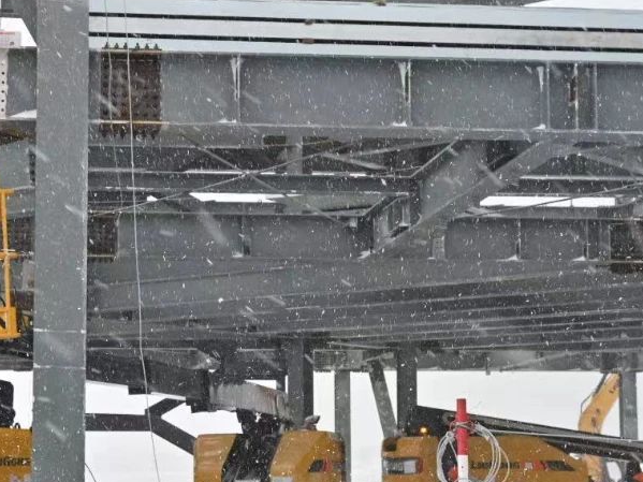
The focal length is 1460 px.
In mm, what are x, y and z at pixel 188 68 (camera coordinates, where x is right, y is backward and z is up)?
(-1207, -13238, 1566)

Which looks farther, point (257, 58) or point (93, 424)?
point (93, 424)

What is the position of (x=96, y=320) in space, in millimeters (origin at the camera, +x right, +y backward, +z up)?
(-3968, -25491, -1397)

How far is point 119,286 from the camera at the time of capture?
2190cm

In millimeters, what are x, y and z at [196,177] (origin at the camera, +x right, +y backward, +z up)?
(-1475, -17273, 751)

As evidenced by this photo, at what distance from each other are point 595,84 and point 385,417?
82.1 feet

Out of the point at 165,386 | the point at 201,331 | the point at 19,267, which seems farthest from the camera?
the point at 201,331

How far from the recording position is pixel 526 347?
36.3m

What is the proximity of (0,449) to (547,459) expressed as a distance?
33.8 feet

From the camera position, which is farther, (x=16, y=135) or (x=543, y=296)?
(x=543, y=296)

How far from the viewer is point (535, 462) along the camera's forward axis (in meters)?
25.6

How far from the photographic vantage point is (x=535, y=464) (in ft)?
83.8

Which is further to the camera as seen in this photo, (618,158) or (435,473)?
(435,473)

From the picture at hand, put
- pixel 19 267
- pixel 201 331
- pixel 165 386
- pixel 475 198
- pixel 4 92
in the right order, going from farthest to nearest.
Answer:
pixel 201 331
pixel 165 386
pixel 19 267
pixel 475 198
pixel 4 92

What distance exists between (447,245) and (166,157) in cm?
474

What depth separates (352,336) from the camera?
1229 inches

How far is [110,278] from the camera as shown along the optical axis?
21.5 meters

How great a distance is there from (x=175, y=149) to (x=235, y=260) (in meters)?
3.45

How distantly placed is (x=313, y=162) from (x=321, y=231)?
282cm

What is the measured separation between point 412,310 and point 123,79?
14219 millimetres

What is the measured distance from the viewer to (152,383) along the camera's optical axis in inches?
927

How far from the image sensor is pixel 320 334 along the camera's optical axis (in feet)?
100

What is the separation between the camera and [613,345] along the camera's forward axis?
34473 mm
